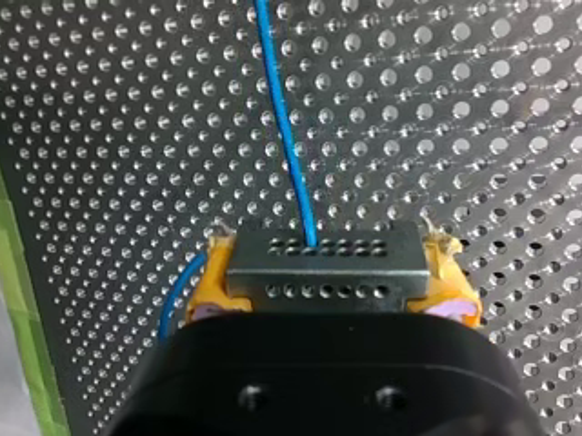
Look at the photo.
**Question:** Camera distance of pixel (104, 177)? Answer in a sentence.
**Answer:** The distance from the camera to pixel (104, 177) is 45.8 cm.

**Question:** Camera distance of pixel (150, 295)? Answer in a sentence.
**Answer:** The distance from the camera to pixel (150, 295) is 48.0 cm.

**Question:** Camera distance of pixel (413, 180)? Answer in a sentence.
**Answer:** The distance from the camera to pixel (413, 180) is 34.7 cm.

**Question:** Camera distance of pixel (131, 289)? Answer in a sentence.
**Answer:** The distance from the camera to pixel (131, 289) is 48.7 cm.

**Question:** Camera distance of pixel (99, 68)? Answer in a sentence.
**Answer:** The distance from the camera to pixel (99, 68) is 42.6 cm.

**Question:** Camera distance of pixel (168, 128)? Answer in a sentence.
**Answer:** The distance from the camera to pixel (168, 128) is 41.7 cm.

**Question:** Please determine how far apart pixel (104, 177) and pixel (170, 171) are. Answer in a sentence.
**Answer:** The actual distance between pixel (104, 177) and pixel (170, 171) is close to 6.5 cm.

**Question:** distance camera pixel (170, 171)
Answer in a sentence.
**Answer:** Seen from the camera, pixel (170, 171) lies at a depth of 42.9 cm.

